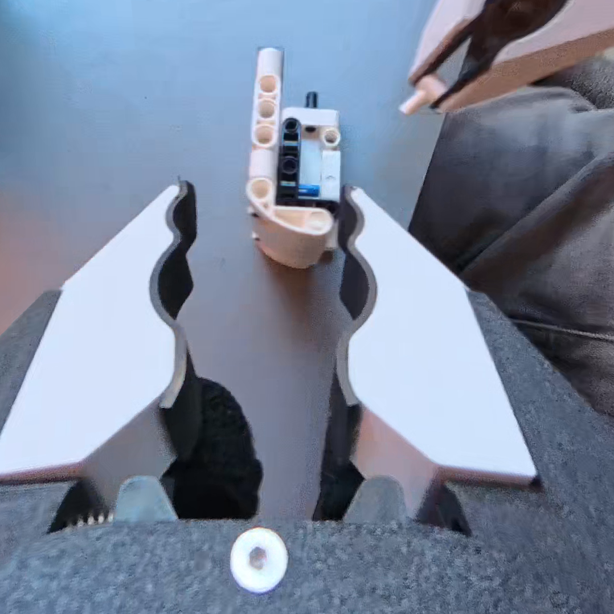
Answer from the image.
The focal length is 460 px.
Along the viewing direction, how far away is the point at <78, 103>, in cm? Around 17.4 centimetres
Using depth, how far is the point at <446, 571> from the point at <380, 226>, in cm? Around 7.7 centimetres
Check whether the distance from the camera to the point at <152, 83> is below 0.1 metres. No
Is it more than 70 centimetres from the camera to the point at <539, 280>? No
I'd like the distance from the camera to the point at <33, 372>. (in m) Around 0.074 metres
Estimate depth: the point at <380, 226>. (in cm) Around 11.5 centimetres
